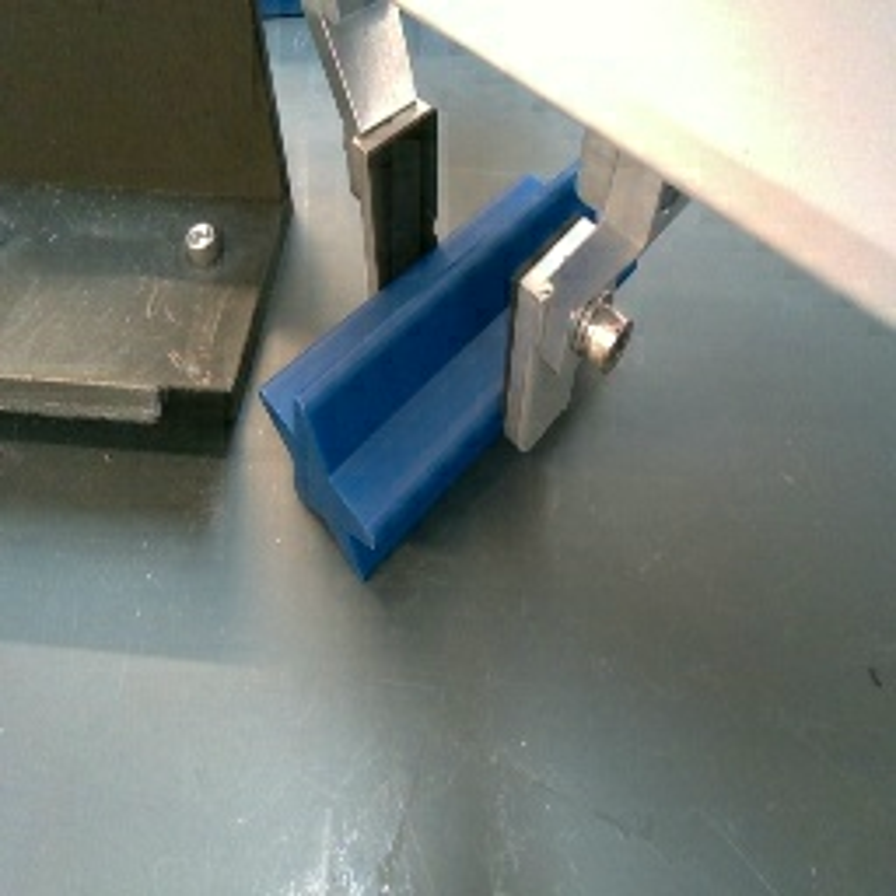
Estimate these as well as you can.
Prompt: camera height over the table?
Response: Around 12.8 cm.

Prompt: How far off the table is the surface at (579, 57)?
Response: Around 9.4 cm.

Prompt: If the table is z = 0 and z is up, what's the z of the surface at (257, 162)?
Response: Around 1.8 cm.

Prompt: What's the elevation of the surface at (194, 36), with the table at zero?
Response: Around 5.0 cm.

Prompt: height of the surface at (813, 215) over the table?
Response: Around 9.3 cm.

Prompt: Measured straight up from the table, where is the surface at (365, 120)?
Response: Around 6.0 cm.

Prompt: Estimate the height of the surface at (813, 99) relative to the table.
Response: Around 9.9 cm.

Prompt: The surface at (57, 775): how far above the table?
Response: Around 0.0 cm.

